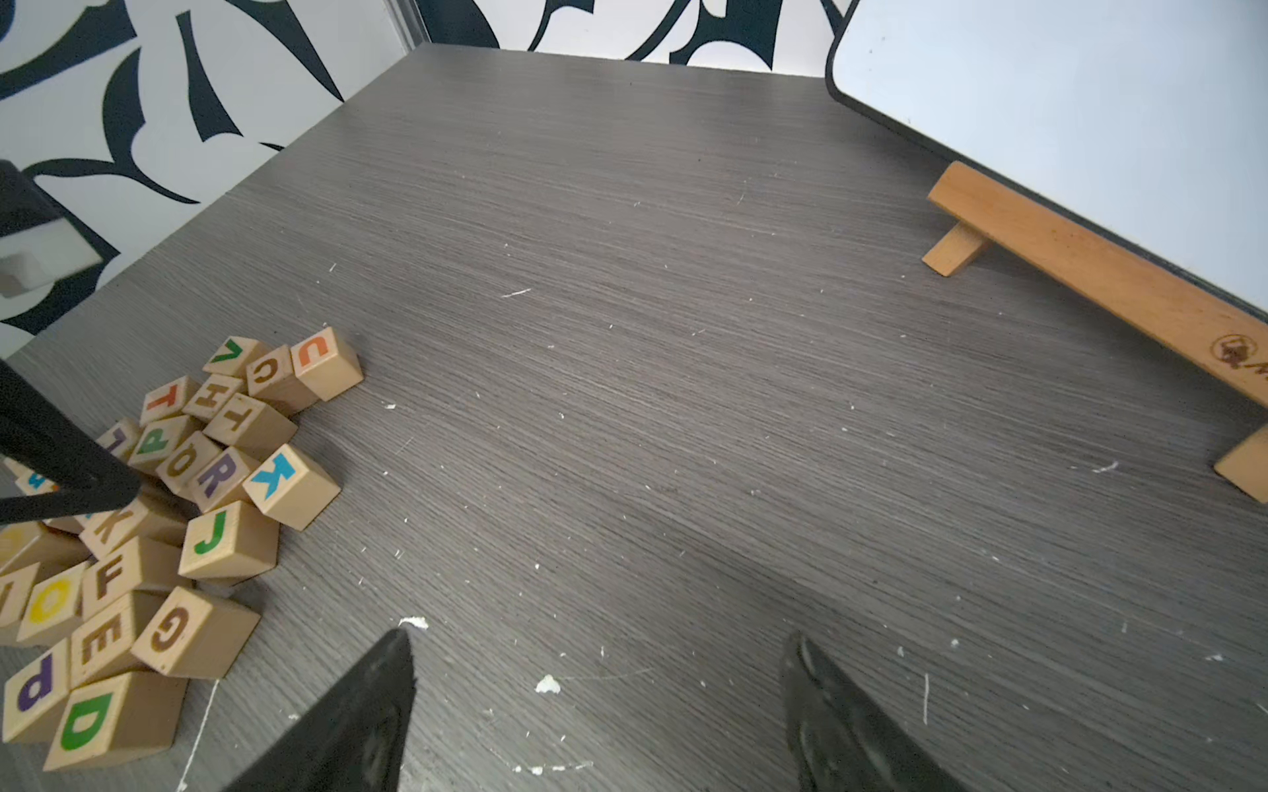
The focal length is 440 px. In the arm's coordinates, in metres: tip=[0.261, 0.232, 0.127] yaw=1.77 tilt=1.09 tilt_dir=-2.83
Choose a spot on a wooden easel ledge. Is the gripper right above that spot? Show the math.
Wooden easel ledge: pixel (1076, 268)
Spot straight below the gripper: (669, 695)
Offset right in the picture ≈ 0.202 m
Offset up in the picture ≈ 0.153 m
Picture right, in the arm's axes = (cos(yaw), sin(yaw)) = (cos(1.77), sin(1.77)) = (-0.198, 0.980)
Picture up, in the arm's axes = (-sin(yaw), cos(yaw)) = (-0.980, -0.198)
Move = offset right * picture right + offset up * picture up = 0.202 * (-0.198, 0.980) + 0.153 * (-0.980, -0.198) = (-0.190, 0.168) m
Goal = tip + move = (0.261, 0.232) + (-0.190, 0.168) = (0.071, 0.400) m
Distance to move = sqrt((-0.190)^2 + 0.168^2) = 0.254 m
Lined up (within 0.02 m)? 0.254 >= 0.02, so no
